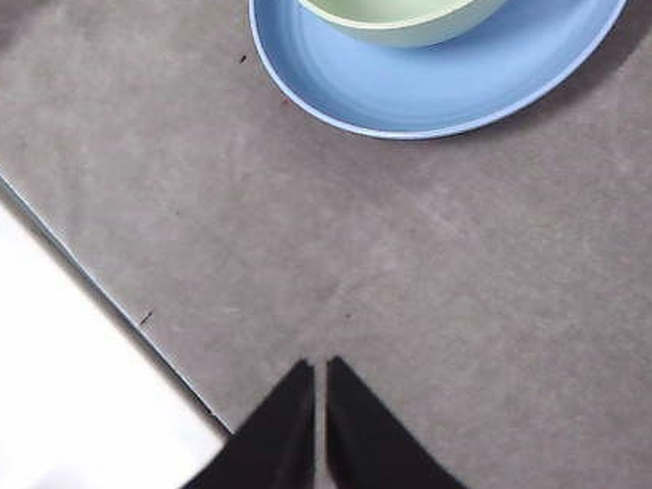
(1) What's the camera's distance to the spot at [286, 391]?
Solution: 10.9 centimeters
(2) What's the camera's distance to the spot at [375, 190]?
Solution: 35.9 centimeters
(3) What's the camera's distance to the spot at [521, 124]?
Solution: 34.2 centimeters
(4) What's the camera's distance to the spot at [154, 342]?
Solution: 37.6 centimeters
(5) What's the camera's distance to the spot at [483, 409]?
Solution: 31.3 centimeters
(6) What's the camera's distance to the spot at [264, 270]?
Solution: 36.7 centimeters
